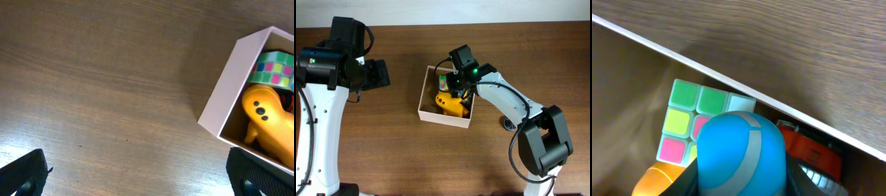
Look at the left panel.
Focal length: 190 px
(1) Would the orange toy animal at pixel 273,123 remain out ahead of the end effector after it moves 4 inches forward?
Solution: yep
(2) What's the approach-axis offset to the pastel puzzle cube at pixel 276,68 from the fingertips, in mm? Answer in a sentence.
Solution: Measured along the approach axis, the fingertips are short of the pastel puzzle cube at pixel 276,68 by 240 millimetres.
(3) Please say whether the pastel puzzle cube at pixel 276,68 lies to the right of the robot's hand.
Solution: yep
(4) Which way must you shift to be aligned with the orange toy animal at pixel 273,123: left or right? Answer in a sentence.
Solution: Relative to the end effector, the orange toy animal at pixel 273,123 falls on the right.
